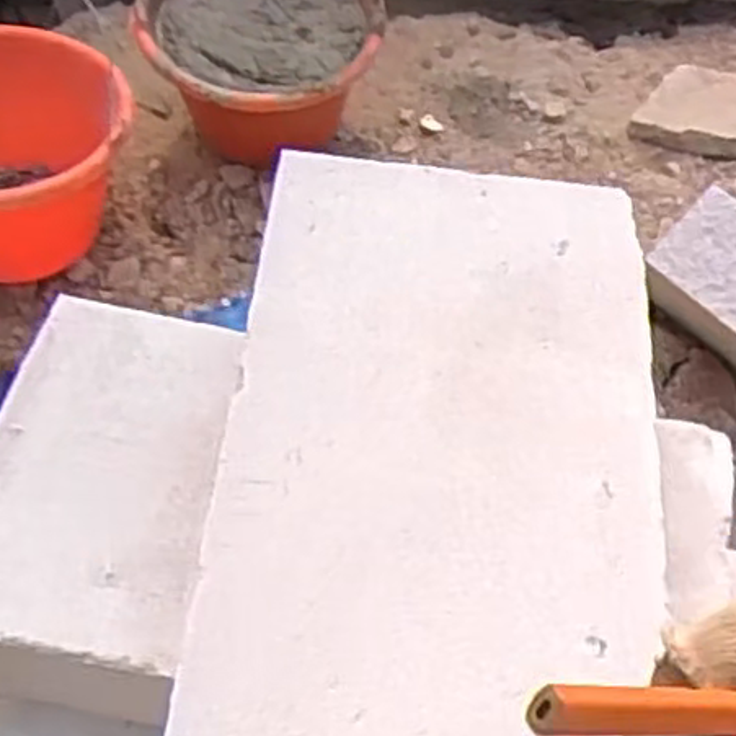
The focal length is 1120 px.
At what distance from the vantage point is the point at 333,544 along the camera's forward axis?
494 millimetres

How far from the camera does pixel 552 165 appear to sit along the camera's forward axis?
47.78 inches

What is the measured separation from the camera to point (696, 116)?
121.6 centimetres

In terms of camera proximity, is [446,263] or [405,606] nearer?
[405,606]

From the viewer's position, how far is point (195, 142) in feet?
4.069

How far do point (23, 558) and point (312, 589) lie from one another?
0.182 metres

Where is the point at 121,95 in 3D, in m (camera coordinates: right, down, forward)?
(-0.240, -0.265, 1.084)

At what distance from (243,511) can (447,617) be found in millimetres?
99

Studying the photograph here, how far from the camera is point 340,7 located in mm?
1138

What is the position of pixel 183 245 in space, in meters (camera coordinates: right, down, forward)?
(-0.190, -0.127, 1.163)

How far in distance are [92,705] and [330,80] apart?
0.642 metres

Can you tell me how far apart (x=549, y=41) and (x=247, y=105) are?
0.451 meters

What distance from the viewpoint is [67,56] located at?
111.9cm

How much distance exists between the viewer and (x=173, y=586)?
0.582 meters

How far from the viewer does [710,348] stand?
3.569 feet

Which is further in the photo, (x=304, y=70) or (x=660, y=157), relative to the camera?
(x=660, y=157)

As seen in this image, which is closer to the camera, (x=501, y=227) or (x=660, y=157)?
(x=501, y=227)

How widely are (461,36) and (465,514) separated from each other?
0.943 metres

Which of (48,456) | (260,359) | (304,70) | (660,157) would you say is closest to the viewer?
(260,359)

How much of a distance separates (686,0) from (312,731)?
1.269 metres

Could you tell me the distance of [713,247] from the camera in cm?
98.6

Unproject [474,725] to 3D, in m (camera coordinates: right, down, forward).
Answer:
(0.042, 0.140, 0.452)

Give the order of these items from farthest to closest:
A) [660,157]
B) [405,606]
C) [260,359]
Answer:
[660,157] > [260,359] > [405,606]
